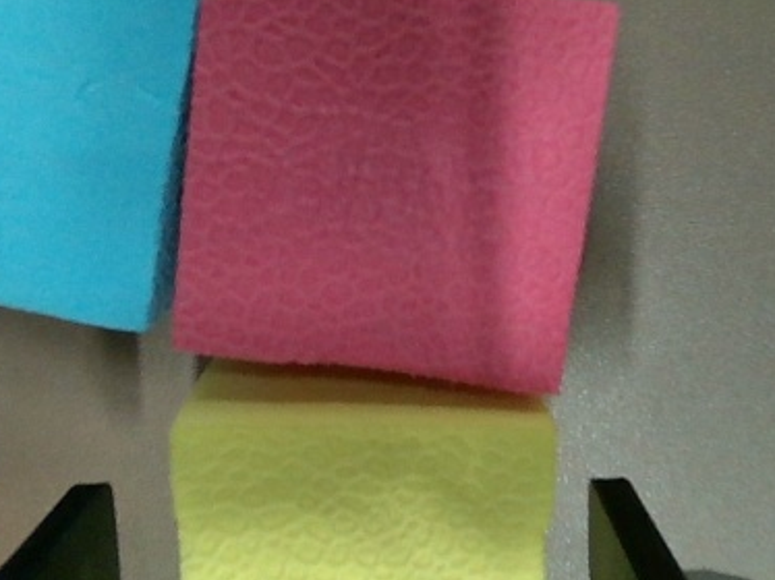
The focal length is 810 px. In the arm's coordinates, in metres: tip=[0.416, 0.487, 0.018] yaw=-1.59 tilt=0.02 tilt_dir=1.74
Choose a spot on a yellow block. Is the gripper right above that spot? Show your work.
Yellow block: at (361, 541)
Where the gripper would land: (353, 493)
Offset right in the picture ≈ 0.005 m
Offset up in the picture ≈ 0.013 m (measured parallel to the ground, though from here the point appears below the landing spot)
Picture right, in the arm's axes = (cos(yaw), sin(yaw)) = (cos(-1.59), sin(-1.59)) = (-0.019, -1.000)
Picture up, in the arm's axes = (-sin(yaw), cos(yaw)) = (1.000, -0.019)
Move = offset right * picture right + offset up * picture up = 0.005 * (-0.019, -1.000) + 0.013 * (1.000, -0.019) = (0.013, -0.005) m
Target = tip + move = (0.416, 0.487) + (0.013, -0.005) = (0.429, 0.482) m
Length of the move = sqrt(0.013^2 + (-0.005)^2) = 0.014 m
Lined up (within 0.02 m)? 0.014 < 0.02, so yes
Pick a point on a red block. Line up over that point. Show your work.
Red block: at (392, 189)
Where the gripper would land: (353, 493)
Offset right in the picture ≈ 0.011 m
Offset up in the picture ≈ 0.066 m
Picture right, in the arm's axes = (cos(yaw), sin(yaw)) = (cos(-1.59), sin(-1.59)) = (-0.019, -1.000)
Picture up, in the arm's axes = (-sin(yaw), cos(yaw)) = (1.000, -0.019)
Move = offset right * picture right + offset up * picture up = 0.011 * (-0.019, -1.000) + 0.066 * (1.000, -0.019) = (0.066, -0.012) m
Target = tip + move = (0.416, 0.487) + (0.066, -0.012) = (0.482, 0.475) m
Length of the move = sqrt(0.066^2 + (-0.012)^2) = 0.067 m
Already lined up (within 0.02 m)? 0.067 >= 0.02, so no
